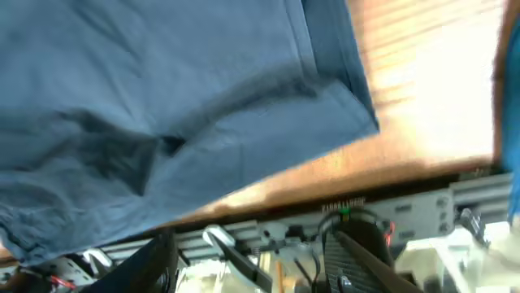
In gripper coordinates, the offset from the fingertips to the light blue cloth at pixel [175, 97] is 8.1 centimetres to the left, 0.8 centimetres up and 18.0 centimetres forward.
